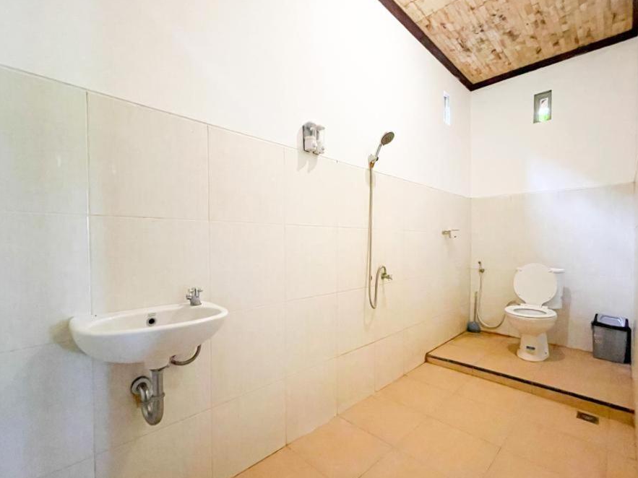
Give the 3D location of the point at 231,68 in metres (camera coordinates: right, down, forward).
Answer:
(-0.41, -0.80, 1.40)

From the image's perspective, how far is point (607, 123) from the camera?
8.96ft

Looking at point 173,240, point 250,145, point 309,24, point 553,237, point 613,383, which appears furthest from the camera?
point 553,237

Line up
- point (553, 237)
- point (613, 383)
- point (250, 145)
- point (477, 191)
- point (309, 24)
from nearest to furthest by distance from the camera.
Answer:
1. point (250, 145)
2. point (309, 24)
3. point (613, 383)
4. point (553, 237)
5. point (477, 191)

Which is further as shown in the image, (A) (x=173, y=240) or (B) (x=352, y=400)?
(B) (x=352, y=400)

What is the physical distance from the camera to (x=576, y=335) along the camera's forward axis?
276 cm

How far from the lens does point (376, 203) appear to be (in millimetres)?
2161

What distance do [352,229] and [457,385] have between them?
1520mm

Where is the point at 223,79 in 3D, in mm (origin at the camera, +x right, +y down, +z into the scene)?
(-441, -737, 1377)

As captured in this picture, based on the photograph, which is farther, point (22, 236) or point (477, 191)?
point (477, 191)

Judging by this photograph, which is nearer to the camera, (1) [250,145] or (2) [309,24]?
(1) [250,145]

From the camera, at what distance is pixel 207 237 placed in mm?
1298

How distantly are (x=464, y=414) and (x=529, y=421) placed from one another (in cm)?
38

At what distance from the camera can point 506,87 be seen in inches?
129

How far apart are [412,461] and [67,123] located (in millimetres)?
2101

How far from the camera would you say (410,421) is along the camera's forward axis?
1.79m

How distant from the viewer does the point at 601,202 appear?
271 centimetres

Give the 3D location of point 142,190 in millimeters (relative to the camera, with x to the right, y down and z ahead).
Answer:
(-685, -184, 1140)

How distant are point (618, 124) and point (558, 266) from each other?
1.39 meters

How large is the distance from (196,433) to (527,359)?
2707 millimetres

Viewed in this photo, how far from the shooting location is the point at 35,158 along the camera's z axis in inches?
37.3

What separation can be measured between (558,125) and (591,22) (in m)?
0.83

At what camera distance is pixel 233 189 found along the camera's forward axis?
1385mm
